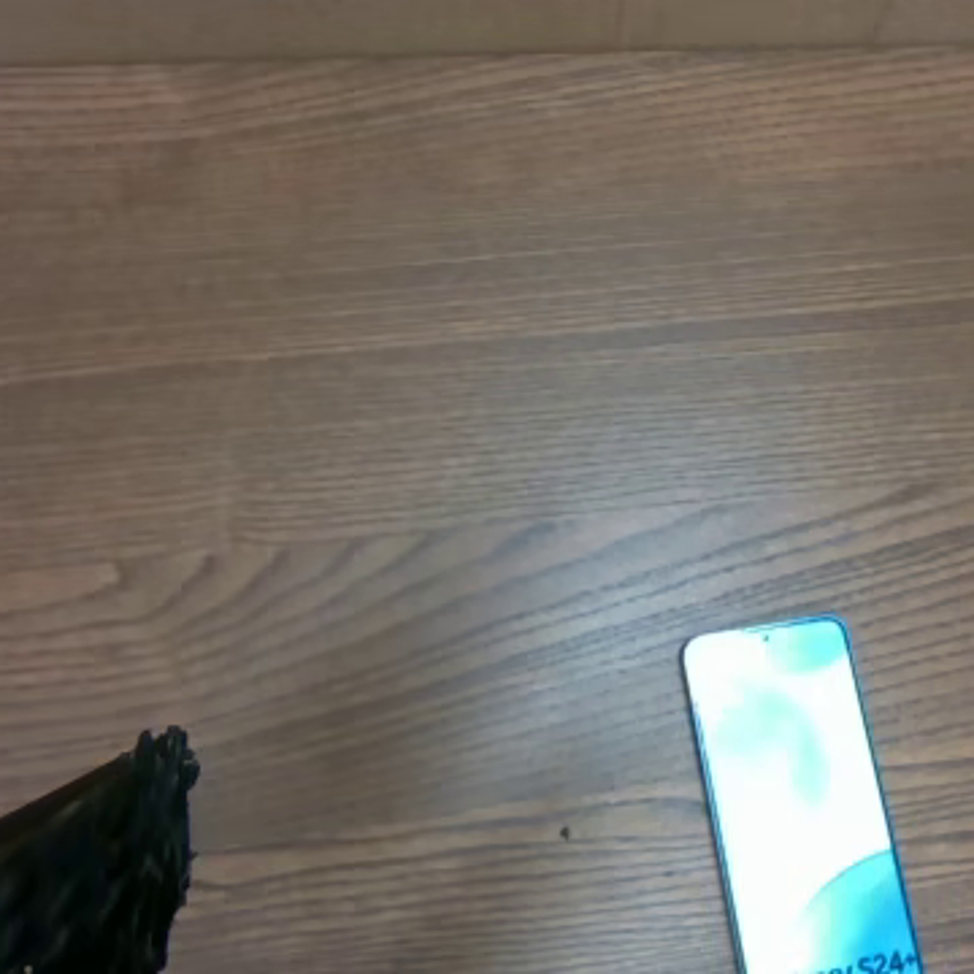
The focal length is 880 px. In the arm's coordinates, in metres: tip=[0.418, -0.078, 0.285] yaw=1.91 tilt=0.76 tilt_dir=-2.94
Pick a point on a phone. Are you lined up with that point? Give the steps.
Phone: at (821, 918)
Spot straight below the gripper: (520, 764)
Offset right in the picture ~ 0.126 m
Offset up in the picture ~ -0.059 m
Picture right, in the arm's axes = (cos(yaw), sin(yaw)) = (cos(1.91), sin(1.91)) = (-0.333, 0.943)
Picture up, in the arm's axes = (-sin(yaw), cos(yaw)) = (-0.943, -0.333)
Move = offset right * picture right + offset up * picture up = 0.126 * (-0.333, 0.943) + (-0.059) * (-0.943, -0.333) = (0.014, 0.138) m
Goal = tip + move = (0.418, -0.078) + (0.014, 0.138) = (0.432, 0.060) m
Length of the move = sqrt(0.014**2 + 0.138**2) = 0.139 m
Lined up (within 0.02 m)? 0.139 >= 0.02, so no
